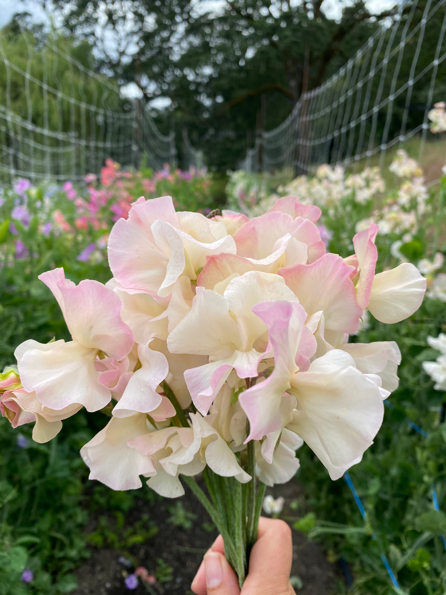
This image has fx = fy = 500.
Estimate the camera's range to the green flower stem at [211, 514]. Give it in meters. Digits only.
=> 0.247
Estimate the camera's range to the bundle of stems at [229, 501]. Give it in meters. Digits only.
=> 0.242
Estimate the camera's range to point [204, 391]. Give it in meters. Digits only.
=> 0.171
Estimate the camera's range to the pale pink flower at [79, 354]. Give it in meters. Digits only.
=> 0.198
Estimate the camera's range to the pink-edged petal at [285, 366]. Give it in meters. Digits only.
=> 0.168
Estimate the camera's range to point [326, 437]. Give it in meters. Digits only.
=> 0.177
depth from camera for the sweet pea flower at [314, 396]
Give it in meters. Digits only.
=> 0.176
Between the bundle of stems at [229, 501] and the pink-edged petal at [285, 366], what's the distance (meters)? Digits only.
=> 0.107
